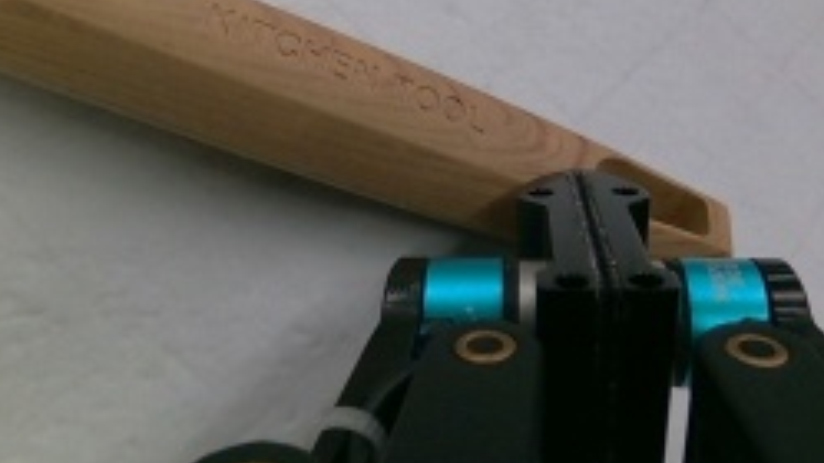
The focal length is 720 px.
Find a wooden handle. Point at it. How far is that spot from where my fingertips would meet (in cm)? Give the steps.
Where the fingertips would meet: at (567, 249), depth ≈ 11.4 cm
Wooden handle: at (104, 28), depth ≈ 8.8 cm
Forward = object depth - fingertip depth = 8.8 - 11.4 = -2.6 cm
Right of the fingertips ≈ -5.9 cm
Down from the fingertips ≈ -2.9 cm
Total distance = √(forward² + right² + down²) = √((-2.6)² + (-5.9)² + (-2.9)²) = 7.1 cm
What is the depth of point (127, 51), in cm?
9.0
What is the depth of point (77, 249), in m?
0.09
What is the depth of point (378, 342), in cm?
7.8
